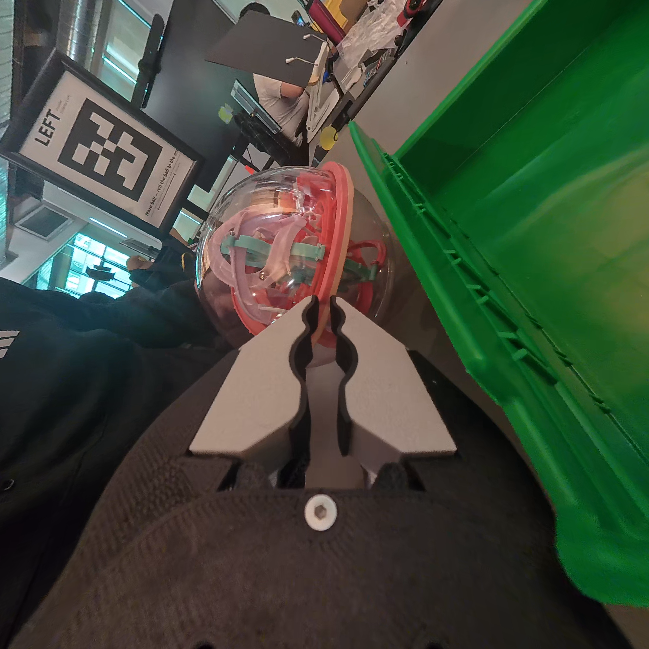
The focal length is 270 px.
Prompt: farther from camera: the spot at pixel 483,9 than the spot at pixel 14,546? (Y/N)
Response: Y

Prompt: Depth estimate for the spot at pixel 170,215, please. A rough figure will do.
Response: 0.69 metres

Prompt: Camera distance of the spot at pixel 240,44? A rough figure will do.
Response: 0.83 metres

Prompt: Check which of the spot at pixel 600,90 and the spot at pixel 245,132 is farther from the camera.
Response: The spot at pixel 245,132

